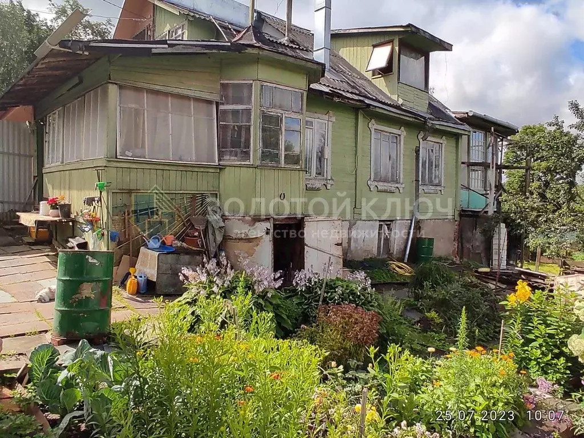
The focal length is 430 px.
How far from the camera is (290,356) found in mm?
3154

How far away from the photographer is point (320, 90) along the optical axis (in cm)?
952

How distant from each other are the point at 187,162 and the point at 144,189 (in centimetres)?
93

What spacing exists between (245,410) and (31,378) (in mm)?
1975

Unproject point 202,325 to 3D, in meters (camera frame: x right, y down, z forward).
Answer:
(-0.81, 0.96, 3.85)

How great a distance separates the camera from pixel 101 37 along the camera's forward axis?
18.9 m

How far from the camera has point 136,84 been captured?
6.86 meters

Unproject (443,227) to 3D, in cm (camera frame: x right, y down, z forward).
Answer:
(511, 28, 1431)

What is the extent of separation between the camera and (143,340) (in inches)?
151

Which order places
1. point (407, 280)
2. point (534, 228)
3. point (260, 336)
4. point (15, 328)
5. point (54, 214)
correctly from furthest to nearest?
point (534, 228) > point (407, 280) > point (54, 214) > point (15, 328) > point (260, 336)

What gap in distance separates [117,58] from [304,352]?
18.7 feet

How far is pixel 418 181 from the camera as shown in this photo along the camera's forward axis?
522 inches

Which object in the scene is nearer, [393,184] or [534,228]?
[393,184]

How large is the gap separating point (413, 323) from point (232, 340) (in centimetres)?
469

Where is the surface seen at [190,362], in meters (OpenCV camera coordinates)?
(-0.67, 0.94, 2.80)

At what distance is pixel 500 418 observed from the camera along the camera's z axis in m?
3.65

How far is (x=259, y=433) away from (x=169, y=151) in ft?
18.4

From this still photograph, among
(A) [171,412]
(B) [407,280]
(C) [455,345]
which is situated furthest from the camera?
(B) [407,280]

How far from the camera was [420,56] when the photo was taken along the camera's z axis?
44.2ft

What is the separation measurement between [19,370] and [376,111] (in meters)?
9.82

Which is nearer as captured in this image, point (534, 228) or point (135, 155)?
point (135, 155)

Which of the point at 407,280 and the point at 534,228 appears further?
the point at 534,228

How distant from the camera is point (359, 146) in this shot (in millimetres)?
11289
